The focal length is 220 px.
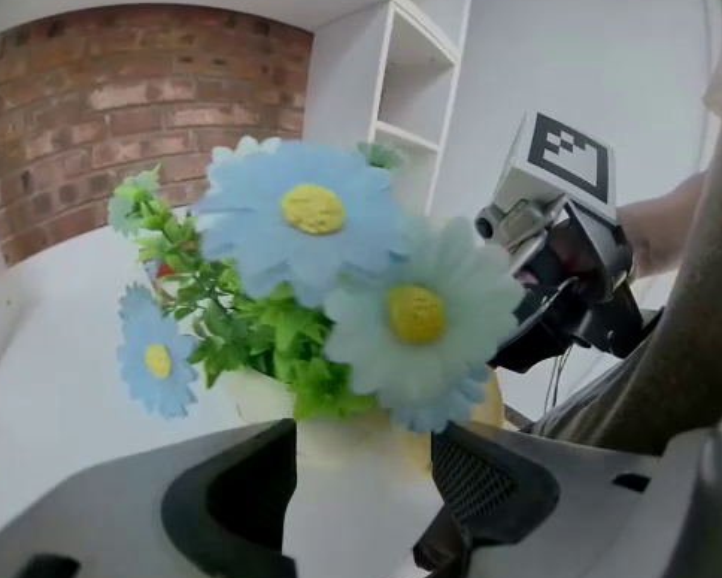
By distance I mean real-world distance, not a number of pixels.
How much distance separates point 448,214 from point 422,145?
49.1cm

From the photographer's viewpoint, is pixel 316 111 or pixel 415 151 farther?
pixel 415 151

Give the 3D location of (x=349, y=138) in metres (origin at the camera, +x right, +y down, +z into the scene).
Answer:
(-0.024, -0.309, 0.421)

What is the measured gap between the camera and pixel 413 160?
61.6cm

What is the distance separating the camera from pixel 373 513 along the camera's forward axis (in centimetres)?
10.6

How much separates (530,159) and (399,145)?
0.566 metres

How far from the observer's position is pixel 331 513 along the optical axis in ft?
0.340

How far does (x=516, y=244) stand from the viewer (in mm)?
124

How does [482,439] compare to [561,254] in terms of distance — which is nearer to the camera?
[482,439]

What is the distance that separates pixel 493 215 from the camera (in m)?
0.151

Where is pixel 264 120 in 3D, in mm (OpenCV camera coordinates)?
(-251, -446, 500)

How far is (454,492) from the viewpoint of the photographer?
6.5cm

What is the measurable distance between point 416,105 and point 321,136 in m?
0.312

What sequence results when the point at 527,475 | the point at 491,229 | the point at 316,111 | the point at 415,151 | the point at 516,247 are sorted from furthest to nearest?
1. the point at 415,151
2. the point at 316,111
3. the point at 491,229
4. the point at 516,247
5. the point at 527,475

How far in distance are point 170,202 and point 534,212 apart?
2.142 ft

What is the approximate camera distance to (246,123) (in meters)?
0.472

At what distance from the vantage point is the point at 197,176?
45.1 centimetres
